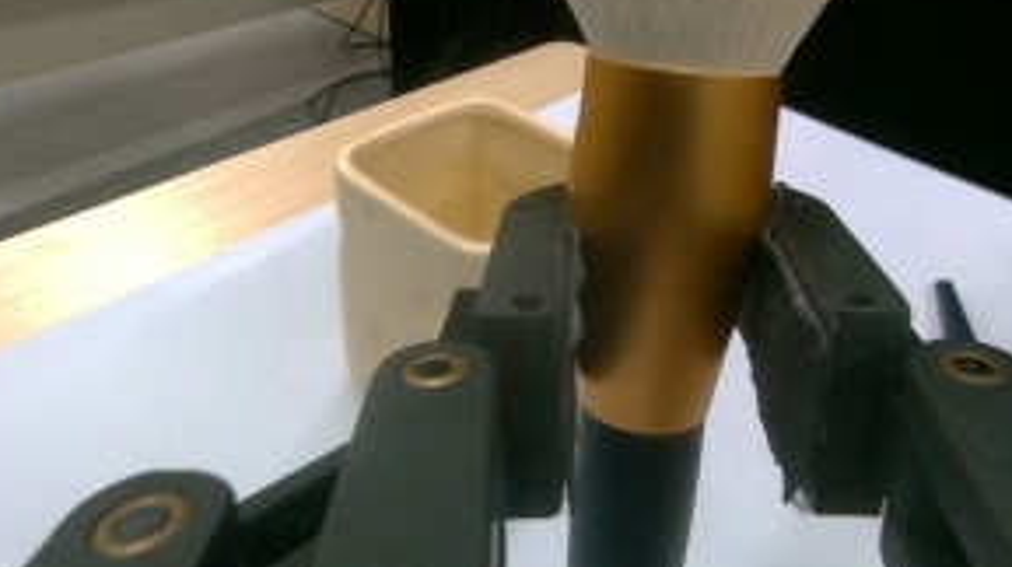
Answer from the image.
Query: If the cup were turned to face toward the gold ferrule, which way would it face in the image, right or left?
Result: right
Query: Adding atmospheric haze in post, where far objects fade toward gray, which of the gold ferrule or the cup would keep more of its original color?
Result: the gold ferrule
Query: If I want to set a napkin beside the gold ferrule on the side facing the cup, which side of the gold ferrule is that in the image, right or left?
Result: left
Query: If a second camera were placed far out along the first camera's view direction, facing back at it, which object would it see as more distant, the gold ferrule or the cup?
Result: the gold ferrule
